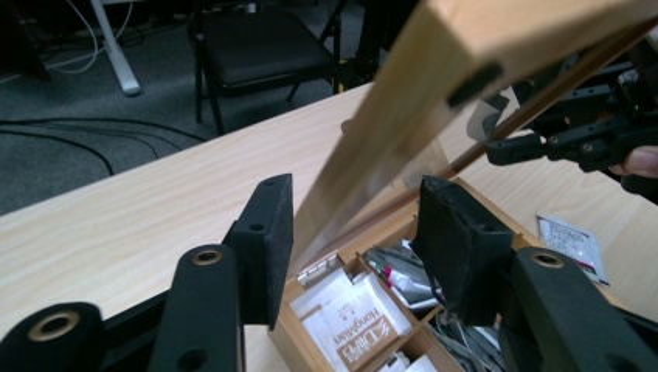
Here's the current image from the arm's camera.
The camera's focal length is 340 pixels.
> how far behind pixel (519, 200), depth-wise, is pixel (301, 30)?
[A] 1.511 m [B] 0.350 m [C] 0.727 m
[C]
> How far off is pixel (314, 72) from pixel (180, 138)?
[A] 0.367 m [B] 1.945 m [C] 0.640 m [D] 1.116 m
[C]
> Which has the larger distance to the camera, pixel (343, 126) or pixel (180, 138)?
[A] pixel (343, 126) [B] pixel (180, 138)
[B]
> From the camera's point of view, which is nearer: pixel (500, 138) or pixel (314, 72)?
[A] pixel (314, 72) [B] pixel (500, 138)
[B]
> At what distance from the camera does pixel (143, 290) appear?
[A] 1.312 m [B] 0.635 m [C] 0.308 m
[C]
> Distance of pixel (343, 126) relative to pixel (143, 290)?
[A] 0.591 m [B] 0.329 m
[B]
